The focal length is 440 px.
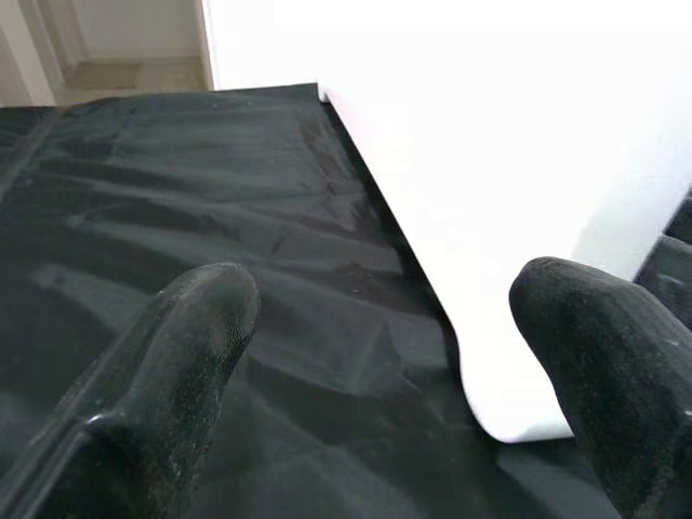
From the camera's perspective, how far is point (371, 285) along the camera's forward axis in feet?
0.842

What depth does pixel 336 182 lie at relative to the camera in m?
0.368

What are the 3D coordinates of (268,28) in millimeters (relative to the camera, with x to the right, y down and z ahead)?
(-104, -283, 550)

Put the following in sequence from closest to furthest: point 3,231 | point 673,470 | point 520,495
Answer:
1. point 673,470
2. point 520,495
3. point 3,231

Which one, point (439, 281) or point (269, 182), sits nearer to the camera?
point (439, 281)

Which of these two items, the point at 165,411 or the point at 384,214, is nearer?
the point at 165,411

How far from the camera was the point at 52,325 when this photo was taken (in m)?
0.217

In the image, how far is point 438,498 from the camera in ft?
0.516

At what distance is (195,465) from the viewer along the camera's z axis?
0.238ft

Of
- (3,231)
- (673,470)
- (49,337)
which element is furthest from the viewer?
(3,231)

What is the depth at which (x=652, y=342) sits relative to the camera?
6.4 centimetres

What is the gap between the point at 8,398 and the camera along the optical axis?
0.182 m

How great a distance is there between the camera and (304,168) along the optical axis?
38.7 cm

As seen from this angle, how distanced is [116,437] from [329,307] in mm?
185

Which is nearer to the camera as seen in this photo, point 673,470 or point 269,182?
point 673,470

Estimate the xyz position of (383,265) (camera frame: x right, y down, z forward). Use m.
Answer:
(0.020, 0.006, 0.274)

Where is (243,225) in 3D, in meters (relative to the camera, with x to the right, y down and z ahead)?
(-0.075, -0.021, 0.307)

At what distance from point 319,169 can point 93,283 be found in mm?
205

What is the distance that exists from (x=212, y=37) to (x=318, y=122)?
0.185 m

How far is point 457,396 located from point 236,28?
0.517m

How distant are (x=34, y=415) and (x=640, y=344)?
0.682 feet

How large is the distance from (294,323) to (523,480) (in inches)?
4.84

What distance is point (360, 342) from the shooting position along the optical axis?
219 mm
